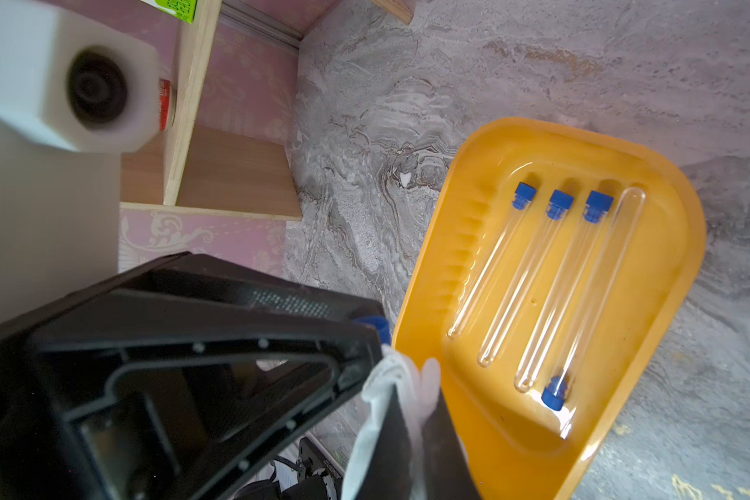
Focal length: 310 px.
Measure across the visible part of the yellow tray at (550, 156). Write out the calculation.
Real size ≈ 16.9 cm
Edges: (415, 269), (652, 354)
Size in pixels = √((652 − 415)² + (354 − 269)²) = 252 px
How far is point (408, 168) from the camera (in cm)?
38.9
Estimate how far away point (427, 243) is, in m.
0.27
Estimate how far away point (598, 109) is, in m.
0.24
